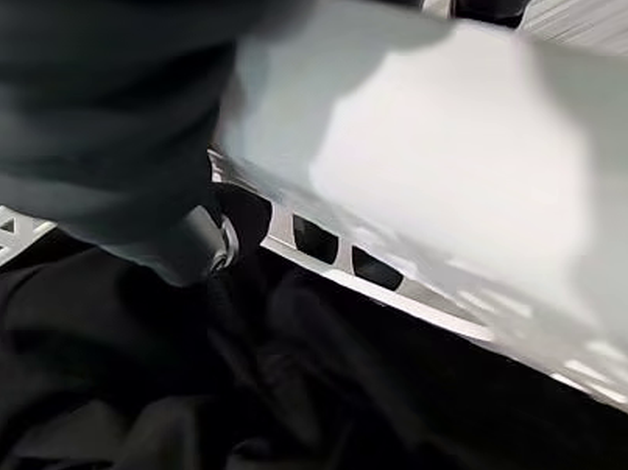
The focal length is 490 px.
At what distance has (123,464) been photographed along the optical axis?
15.4cm

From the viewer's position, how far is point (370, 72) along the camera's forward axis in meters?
0.062

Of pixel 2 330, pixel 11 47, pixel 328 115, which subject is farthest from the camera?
pixel 2 330

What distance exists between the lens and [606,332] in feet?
0.182

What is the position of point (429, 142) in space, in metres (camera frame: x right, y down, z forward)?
(0.014, -0.011, 0.060)

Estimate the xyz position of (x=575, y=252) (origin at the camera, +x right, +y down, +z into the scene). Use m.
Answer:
(0.029, 0.002, 0.054)

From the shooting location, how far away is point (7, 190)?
0.212 feet

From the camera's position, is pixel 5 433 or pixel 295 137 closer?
pixel 295 137

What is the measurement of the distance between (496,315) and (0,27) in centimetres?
6.9

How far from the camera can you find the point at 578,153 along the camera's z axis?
2.06 inches

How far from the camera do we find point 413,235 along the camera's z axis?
0.220 feet

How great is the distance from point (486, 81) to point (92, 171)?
48mm

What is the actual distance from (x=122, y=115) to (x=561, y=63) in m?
0.047

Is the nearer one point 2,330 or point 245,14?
point 245,14

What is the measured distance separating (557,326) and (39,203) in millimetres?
70

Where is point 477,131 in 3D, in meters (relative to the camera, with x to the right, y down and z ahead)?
(0.019, -0.012, 0.057)

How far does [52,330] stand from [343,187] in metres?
0.148

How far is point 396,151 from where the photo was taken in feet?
0.205

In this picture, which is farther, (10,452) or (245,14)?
(10,452)

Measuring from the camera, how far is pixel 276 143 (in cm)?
7.0

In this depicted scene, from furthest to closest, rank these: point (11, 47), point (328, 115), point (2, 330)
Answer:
point (2, 330), point (328, 115), point (11, 47)

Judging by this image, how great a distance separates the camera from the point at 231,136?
74 millimetres

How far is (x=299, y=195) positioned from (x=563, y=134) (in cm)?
3.8
